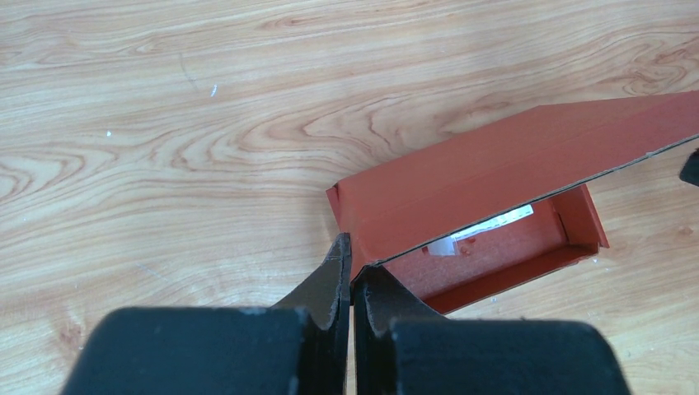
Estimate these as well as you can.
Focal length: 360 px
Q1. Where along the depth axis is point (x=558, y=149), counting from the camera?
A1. Depth: 11.7 cm.

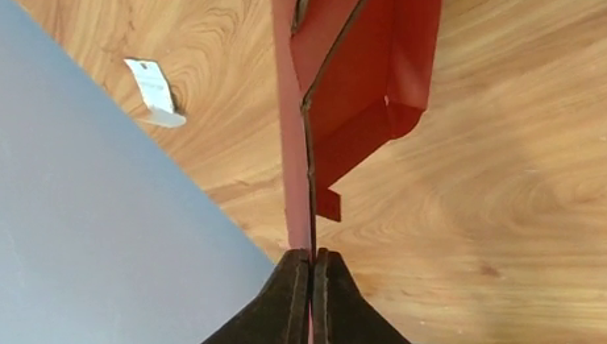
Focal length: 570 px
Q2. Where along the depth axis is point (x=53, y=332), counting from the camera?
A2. Depth: 64.1 cm.

